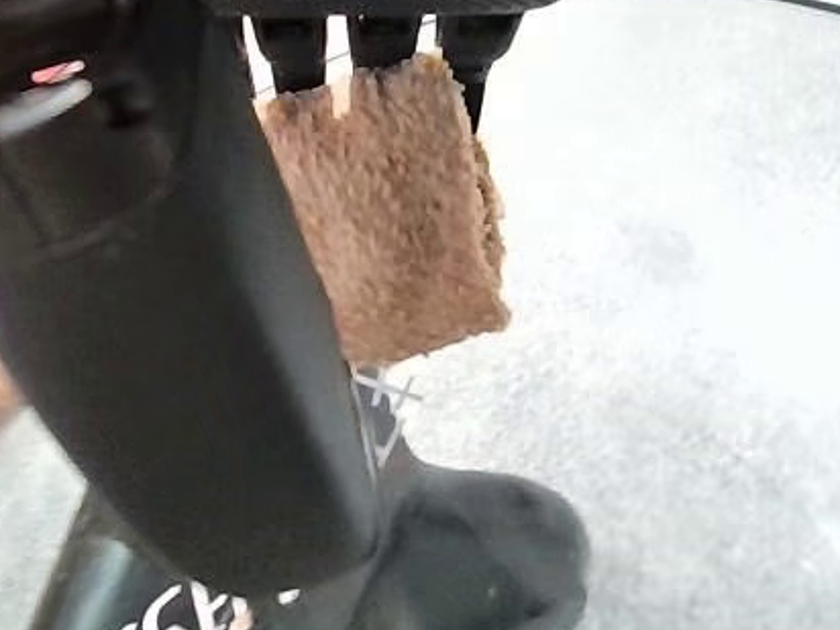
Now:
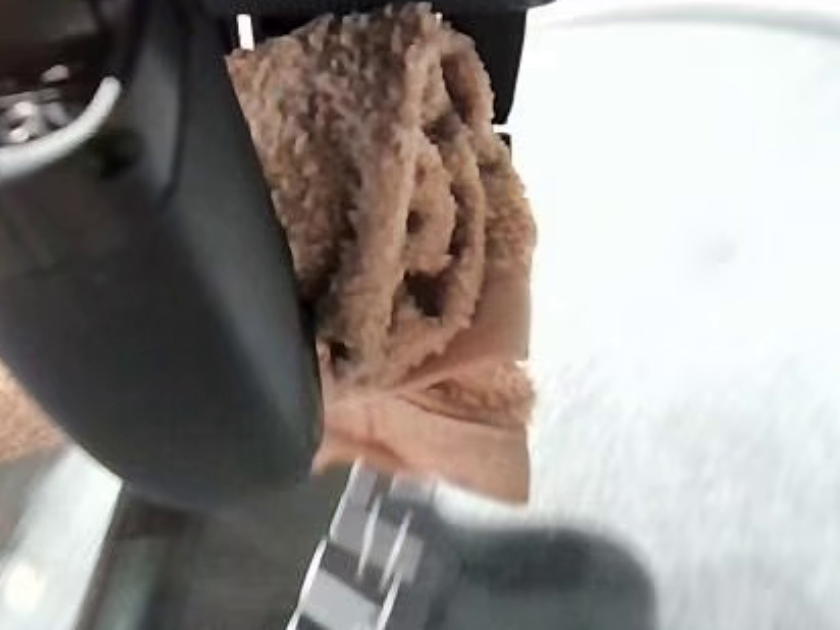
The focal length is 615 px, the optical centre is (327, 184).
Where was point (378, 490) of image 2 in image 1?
hidden
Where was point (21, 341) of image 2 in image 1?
on the gripper
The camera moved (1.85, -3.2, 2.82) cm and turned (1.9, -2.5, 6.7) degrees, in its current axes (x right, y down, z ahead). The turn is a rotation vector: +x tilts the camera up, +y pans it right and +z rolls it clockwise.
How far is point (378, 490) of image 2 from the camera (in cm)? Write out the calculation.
Match in image 1: hidden, so can't triangulate
Estimated depth ~ 20.2 cm
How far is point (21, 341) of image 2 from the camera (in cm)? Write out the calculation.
Match in image 1: it moves with the camera, so can't triangulate
Estimated depth ~ 6.5 cm
